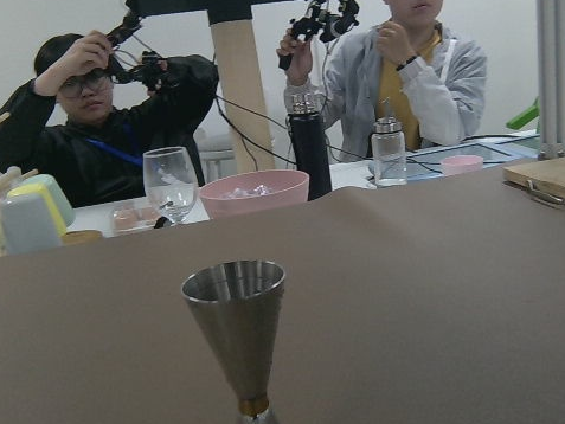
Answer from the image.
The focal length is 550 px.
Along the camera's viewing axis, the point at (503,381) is 33.6 centimetres out.
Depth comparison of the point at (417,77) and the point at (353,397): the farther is the point at (417,77).
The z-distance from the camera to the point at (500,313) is 41.6 centimetres.
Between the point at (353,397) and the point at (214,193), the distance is 70.8 centimetres.
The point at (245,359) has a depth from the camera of 24.5 centimetres.
